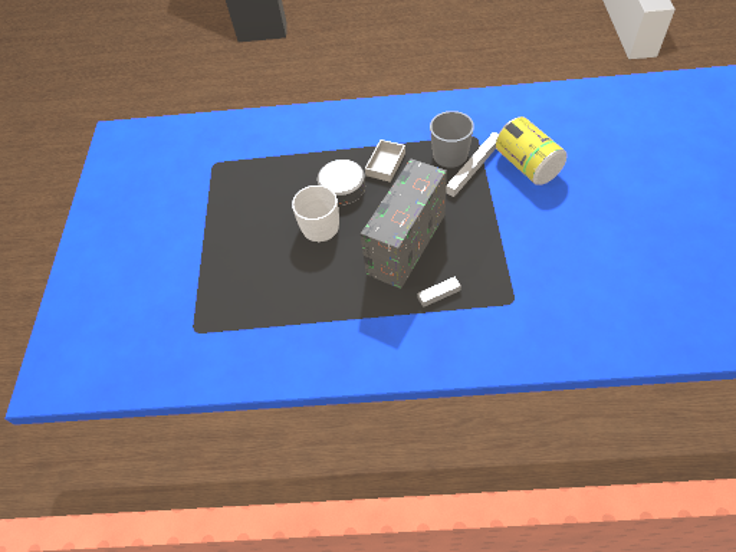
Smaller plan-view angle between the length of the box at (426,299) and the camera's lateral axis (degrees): 25 degrees
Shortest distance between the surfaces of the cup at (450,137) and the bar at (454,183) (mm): 11 mm
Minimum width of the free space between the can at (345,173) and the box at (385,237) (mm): 89 mm
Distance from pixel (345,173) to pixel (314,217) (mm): 99 mm
